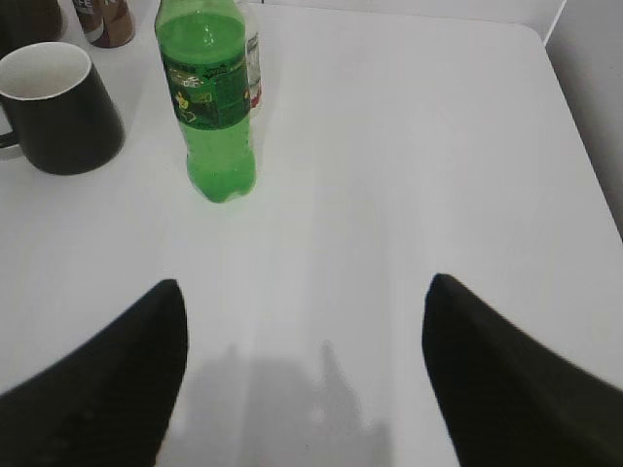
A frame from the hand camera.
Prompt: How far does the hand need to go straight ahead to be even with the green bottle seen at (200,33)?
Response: 21.8 cm

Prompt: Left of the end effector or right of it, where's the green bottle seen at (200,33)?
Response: left

